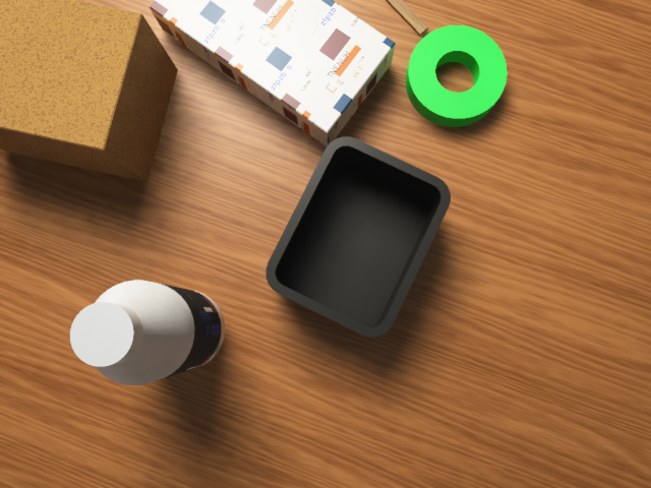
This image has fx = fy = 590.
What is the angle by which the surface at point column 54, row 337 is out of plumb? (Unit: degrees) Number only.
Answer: 90
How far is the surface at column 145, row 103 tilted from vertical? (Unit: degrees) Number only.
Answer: 0
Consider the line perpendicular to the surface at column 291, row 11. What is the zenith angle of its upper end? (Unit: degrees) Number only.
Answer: 0
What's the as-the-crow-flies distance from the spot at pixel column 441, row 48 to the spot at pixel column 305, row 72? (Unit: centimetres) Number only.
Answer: 10.3
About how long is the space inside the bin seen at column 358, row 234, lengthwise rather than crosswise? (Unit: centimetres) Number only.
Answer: 10.0
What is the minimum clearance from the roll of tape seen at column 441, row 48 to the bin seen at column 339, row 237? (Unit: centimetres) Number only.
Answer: 5.3
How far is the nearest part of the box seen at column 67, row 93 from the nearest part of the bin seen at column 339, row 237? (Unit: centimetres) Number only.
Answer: 11.7
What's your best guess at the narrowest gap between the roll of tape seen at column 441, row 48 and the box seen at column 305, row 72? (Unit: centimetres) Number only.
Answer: 1.3
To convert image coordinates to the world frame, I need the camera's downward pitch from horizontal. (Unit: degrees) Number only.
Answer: 82
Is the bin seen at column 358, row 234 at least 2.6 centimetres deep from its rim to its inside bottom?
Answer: yep
